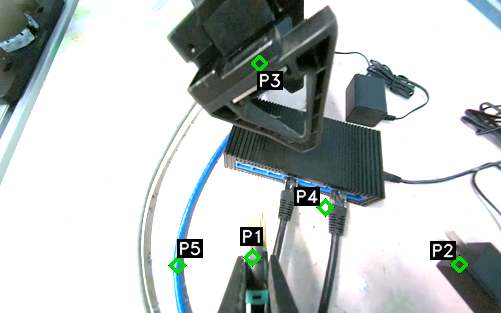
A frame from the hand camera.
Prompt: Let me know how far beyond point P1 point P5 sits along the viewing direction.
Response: 5.4 centimeters

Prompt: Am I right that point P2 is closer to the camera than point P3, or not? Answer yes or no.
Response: no

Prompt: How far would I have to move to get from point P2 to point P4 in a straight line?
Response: 10.4 centimeters

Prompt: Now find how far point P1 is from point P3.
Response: 8.3 centimeters

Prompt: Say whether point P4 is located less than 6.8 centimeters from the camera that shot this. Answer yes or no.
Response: no

